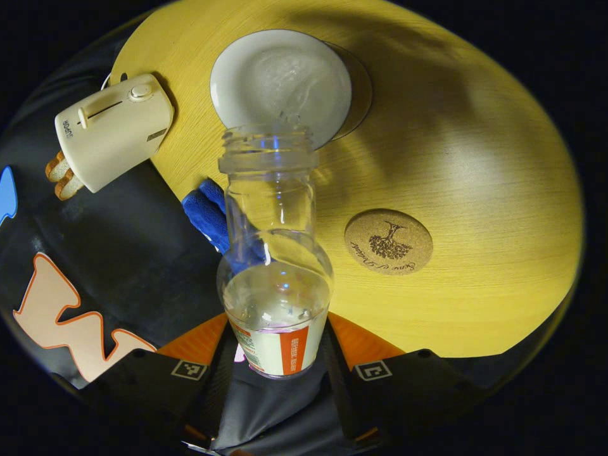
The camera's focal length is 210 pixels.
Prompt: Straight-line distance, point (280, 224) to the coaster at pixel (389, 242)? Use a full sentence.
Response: The distance separating point (280, 224) and the coaster at pixel (389, 242) is roughly 0.140 metres.

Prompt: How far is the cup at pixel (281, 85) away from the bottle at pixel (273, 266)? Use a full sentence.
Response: The cup at pixel (281, 85) and the bottle at pixel (273, 266) are 0.123 metres apart.

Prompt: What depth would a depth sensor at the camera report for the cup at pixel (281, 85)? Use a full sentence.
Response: The distance from the camera to the cup at pixel (281, 85) is 0.099 metres.

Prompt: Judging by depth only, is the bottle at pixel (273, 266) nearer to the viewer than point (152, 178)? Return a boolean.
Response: True

